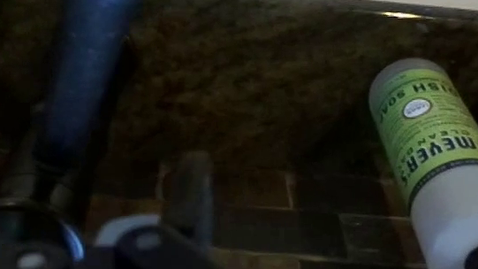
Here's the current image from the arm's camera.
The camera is 0.427 meters above the counter.
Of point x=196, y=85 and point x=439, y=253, point x=196, y=85 is lower.
